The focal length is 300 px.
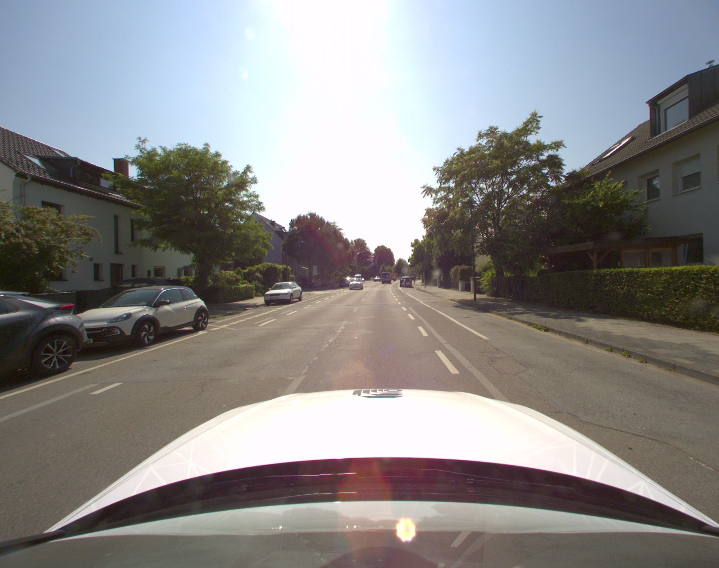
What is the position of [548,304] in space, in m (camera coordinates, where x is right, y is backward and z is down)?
(8.26, -12.81, 0.89)

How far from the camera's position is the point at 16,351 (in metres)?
5.14

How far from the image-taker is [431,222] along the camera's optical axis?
18.6 metres

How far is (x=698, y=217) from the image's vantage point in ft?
35.5

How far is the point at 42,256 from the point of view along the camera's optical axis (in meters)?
9.86

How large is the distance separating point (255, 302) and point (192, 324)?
10617 millimetres

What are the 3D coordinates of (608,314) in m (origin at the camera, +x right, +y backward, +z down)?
(8.30, -9.68, 1.00)

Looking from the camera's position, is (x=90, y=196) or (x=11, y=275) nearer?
(x=11, y=275)

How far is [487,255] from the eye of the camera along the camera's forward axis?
16834 mm

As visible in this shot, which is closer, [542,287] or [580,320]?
[580,320]

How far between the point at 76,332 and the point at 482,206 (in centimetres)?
1780

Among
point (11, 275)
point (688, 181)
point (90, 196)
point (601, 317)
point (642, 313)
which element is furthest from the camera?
point (90, 196)

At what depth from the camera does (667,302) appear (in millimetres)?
7448

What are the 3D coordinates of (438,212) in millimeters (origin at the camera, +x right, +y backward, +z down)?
(5444, -20223, -4820)

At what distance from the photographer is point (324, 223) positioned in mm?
51897

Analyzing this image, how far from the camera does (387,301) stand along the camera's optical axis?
19043 millimetres

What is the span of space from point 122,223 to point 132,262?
2.59 meters

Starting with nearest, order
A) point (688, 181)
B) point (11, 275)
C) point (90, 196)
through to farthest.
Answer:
point (11, 275) < point (688, 181) < point (90, 196)

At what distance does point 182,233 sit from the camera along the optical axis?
56.7 ft

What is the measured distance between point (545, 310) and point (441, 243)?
27.0 ft

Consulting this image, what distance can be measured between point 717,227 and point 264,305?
20.9 m

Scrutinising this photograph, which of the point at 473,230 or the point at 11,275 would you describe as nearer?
the point at 11,275

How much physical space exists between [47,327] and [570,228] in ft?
58.5
